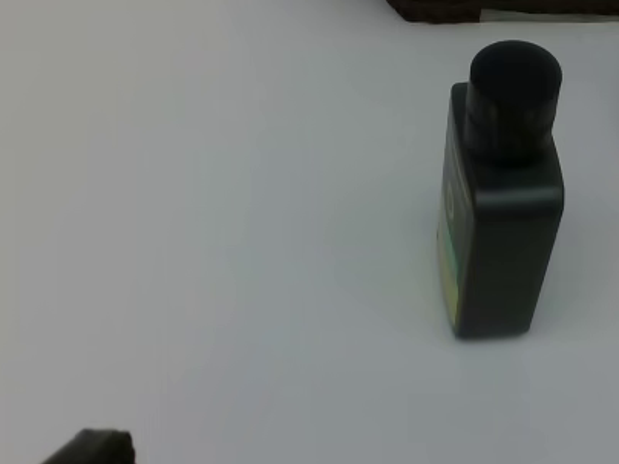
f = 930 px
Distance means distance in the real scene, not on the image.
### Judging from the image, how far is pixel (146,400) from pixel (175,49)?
approx 213 millimeters

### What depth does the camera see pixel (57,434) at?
Roughly 394 millimeters.

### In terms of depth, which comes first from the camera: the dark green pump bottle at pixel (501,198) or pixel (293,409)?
Pretty sure it's the dark green pump bottle at pixel (501,198).

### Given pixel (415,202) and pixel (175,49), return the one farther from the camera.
Pixel (175,49) sits farther back.

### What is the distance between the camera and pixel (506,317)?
About 391 millimeters.

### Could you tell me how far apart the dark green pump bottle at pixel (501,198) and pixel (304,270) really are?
They're about 131 millimeters apart.

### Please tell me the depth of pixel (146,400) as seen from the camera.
It's roughly 400 millimeters from the lens.

